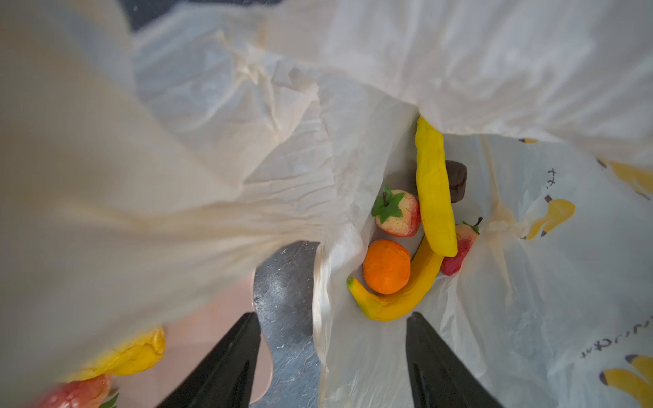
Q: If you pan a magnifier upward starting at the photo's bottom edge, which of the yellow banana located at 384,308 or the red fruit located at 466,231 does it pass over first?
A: the yellow banana
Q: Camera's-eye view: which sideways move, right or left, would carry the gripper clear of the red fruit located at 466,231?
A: left
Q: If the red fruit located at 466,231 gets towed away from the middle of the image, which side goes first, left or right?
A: right
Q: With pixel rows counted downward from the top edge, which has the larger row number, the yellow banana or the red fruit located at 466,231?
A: the yellow banana
